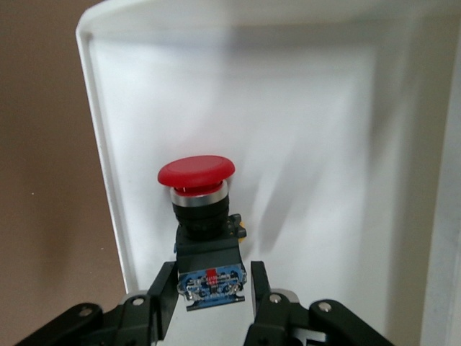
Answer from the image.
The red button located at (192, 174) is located 66 mm from the end effector's fingertips.
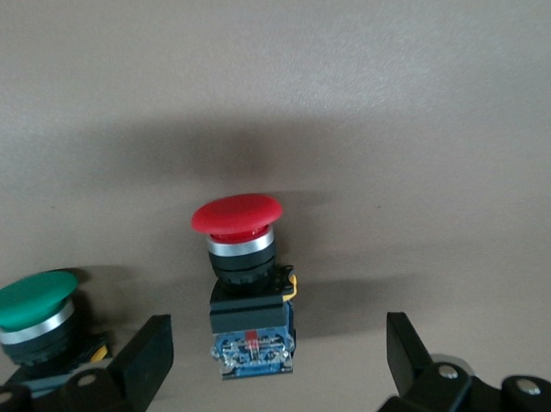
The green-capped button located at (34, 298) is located 112 mm from the end effector's fingertips.
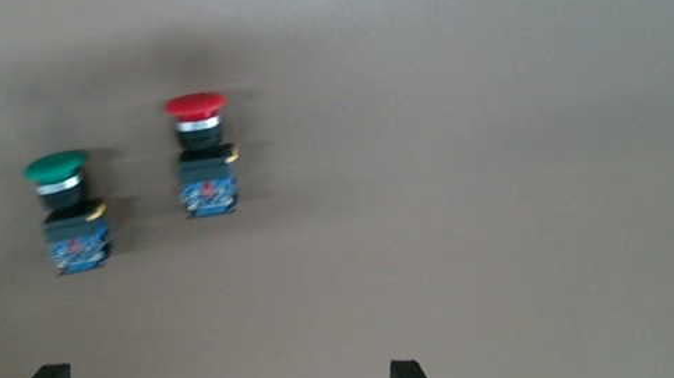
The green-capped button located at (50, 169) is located 237 mm from the end effector's fingertips.
